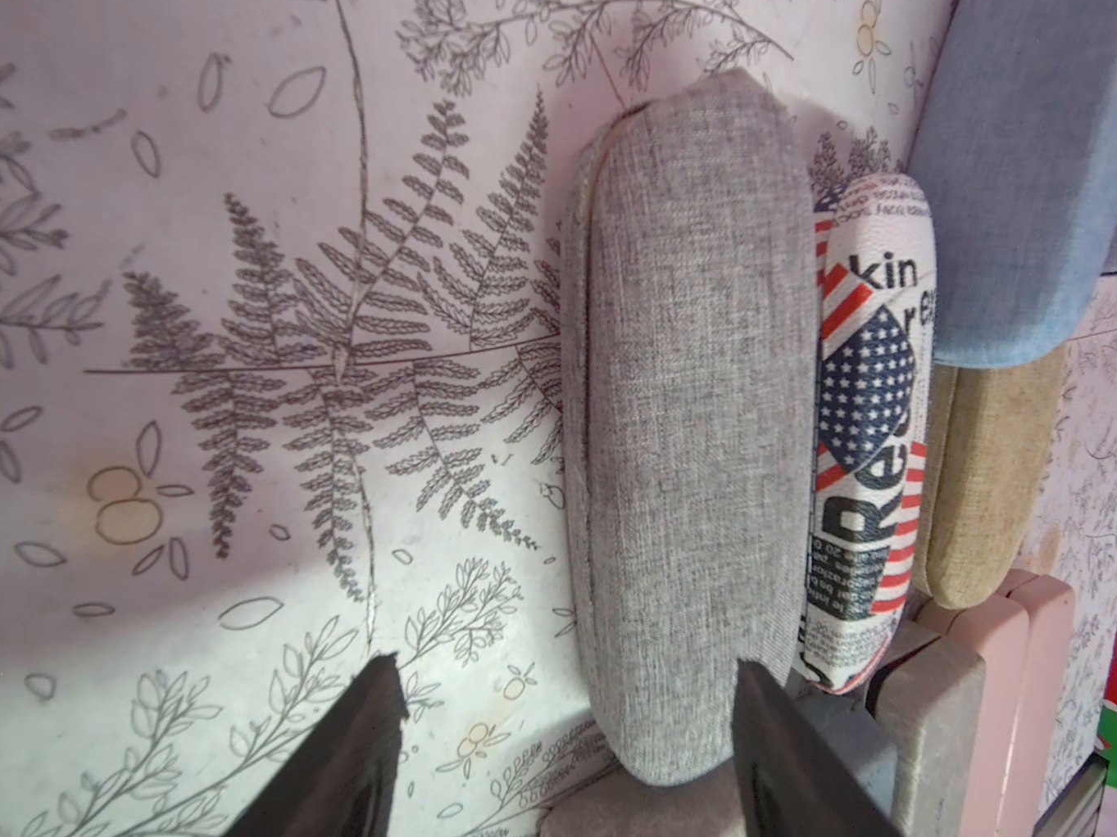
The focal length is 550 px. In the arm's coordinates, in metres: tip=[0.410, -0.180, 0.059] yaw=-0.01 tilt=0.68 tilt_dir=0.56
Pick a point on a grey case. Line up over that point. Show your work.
Grey case: pixel (691, 413)
Spot straight below the gripper: (475, 570)
Error right in the image: about 0.038 m
Error up in the image: about 0.037 m
Image right, in the arm's axes = (cos(yaw), sin(yaw)) = (cos(-0.01), sin(-0.01)) = (1.000, -0.010)
Image up, in the arm's axes = (-sin(yaw), cos(yaw)) = (0.010, 1.000)
Move = error right * image right + error up * image up = 0.038 * (1.000, -0.010) + 0.037 * (0.010, 1.000) = (0.038, 0.037) m
Goal = tip + move = (0.410, -0.180) + (0.038, 0.037) = (0.448, -0.143) m
Length of the move = sqrt(0.038^2 + 0.037^2) = 0.053 m
Lined up before moving (within 0.02 m)? 0.053 >= 0.02, so no
